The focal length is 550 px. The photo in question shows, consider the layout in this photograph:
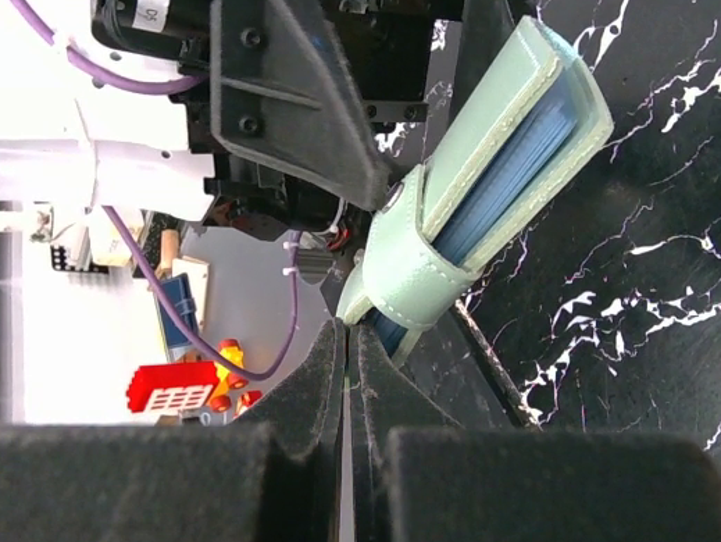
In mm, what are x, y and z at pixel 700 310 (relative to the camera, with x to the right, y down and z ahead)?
(174, 20, 278)

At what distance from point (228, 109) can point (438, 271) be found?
0.105 m

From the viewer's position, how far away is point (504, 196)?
0.112 metres

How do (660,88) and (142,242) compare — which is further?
(142,242)

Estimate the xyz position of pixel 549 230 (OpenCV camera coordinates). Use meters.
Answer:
(0.122, -0.026, 0.351)

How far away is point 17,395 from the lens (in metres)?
2.154

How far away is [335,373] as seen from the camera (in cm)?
10.3

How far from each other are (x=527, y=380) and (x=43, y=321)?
8.447ft

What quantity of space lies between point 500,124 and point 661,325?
239mm

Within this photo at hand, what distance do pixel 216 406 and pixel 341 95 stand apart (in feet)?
2.097

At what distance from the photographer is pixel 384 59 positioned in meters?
0.230

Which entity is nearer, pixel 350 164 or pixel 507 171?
pixel 507 171

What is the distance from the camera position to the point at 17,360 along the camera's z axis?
224.3 cm

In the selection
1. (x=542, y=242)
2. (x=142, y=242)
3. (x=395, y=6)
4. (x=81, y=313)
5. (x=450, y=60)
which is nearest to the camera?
(x=395, y=6)

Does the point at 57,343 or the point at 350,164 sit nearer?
the point at 350,164

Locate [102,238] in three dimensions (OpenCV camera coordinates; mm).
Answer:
(-489, -62, 1021)

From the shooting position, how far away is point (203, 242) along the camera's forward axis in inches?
33.35

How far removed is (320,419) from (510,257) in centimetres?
31.5

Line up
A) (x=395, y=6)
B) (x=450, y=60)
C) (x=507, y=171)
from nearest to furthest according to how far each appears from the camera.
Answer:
(x=507, y=171)
(x=395, y=6)
(x=450, y=60)

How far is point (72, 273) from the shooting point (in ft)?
8.771

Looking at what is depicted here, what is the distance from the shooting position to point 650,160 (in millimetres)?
301

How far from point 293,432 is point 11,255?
2998 millimetres

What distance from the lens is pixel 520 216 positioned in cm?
11.4
